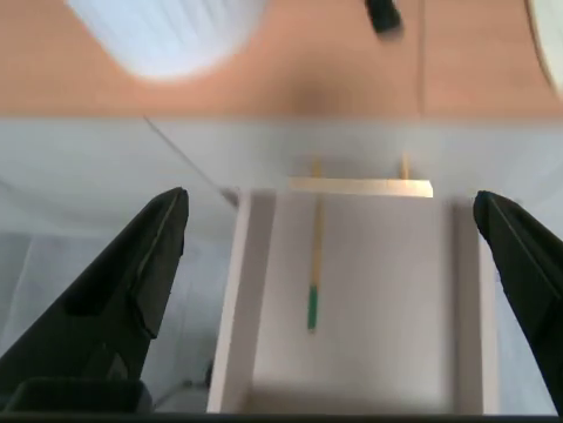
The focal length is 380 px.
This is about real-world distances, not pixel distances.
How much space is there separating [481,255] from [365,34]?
33.5 centimetres

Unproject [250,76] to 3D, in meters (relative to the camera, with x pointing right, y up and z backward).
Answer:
(-0.024, 0.104, -0.300)

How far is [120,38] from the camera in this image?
0.265 metres

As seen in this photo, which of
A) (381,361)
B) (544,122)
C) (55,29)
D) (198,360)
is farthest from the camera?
(198,360)

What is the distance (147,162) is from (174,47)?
18.7 cm

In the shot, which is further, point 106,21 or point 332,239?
point 332,239

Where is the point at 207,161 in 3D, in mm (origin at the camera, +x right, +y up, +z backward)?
(-78, 53, -417)

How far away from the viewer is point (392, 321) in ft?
2.030

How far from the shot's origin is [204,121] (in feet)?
1.004

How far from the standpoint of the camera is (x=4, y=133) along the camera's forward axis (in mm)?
409

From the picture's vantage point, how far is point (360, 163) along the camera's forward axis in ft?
1.223

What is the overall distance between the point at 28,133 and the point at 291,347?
0.477 m

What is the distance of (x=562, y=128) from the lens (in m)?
0.269

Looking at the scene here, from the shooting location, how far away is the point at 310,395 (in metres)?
0.618

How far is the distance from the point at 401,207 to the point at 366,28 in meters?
0.399

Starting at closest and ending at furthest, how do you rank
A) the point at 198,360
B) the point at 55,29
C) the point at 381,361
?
the point at 55,29 → the point at 381,361 → the point at 198,360

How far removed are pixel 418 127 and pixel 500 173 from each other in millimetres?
144

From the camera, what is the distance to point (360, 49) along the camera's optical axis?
0.943 feet

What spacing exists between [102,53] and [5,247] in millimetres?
1059

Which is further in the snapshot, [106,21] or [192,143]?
[192,143]

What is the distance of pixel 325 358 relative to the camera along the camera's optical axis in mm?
631

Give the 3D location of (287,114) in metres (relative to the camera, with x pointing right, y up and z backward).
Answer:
(0.005, 0.072, -0.284)

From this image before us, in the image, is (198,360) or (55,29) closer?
(55,29)
